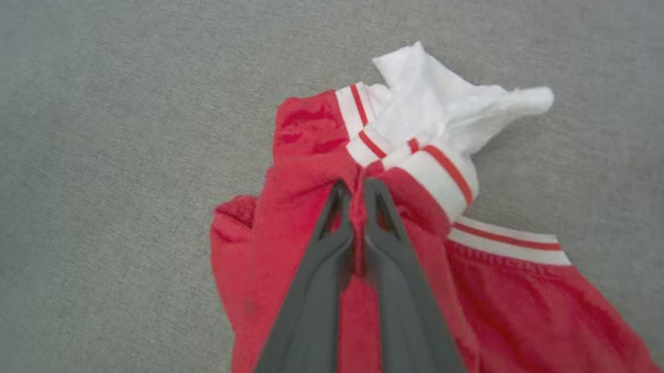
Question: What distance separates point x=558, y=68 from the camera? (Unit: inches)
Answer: about 8 inches

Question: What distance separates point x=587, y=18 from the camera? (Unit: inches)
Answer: about 8 inches

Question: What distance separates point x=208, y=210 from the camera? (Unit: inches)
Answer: about 8 inches

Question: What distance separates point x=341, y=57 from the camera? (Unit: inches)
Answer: about 9 inches

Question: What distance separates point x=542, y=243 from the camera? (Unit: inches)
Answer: about 7 inches

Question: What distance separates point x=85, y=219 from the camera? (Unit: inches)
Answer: about 9 inches

